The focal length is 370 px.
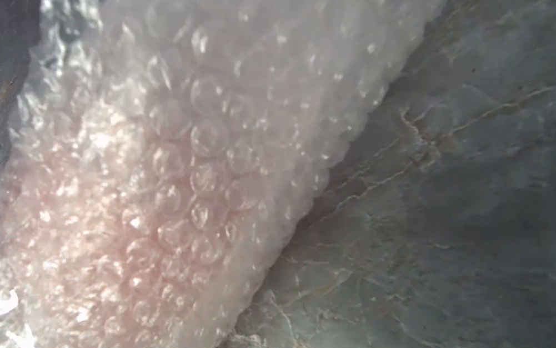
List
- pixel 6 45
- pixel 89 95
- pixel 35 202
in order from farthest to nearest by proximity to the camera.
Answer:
pixel 6 45, pixel 35 202, pixel 89 95

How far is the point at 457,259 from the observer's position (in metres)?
0.14

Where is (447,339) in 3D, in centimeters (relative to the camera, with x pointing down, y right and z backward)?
(5.2, 5.5, -13.5)

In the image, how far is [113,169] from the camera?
8.5 cm

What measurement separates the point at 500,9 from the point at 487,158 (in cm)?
4.6

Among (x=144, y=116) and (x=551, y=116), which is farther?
(x=551, y=116)

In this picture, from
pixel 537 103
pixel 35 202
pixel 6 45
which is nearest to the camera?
pixel 35 202

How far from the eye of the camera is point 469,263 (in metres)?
0.14

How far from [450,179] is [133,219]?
0.350 feet

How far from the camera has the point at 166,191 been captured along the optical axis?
0.300 ft

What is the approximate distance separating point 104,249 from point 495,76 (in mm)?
140

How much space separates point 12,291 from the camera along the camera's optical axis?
0.12 m

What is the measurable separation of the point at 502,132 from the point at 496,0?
4.1cm

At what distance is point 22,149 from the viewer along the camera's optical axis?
3.37 inches

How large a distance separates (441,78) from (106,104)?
0.12 meters

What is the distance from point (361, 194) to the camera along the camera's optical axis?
152 mm

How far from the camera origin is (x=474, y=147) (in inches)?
5.44

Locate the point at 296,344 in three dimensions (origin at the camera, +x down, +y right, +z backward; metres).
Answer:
(0.066, 0.007, -0.156)

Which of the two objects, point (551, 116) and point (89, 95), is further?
point (551, 116)

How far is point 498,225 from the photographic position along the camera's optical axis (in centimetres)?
13.3

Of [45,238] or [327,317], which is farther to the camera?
[327,317]

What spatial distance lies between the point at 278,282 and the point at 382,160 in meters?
0.06

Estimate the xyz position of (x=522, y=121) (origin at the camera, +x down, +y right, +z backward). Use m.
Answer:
(-0.015, 0.075, -0.134)
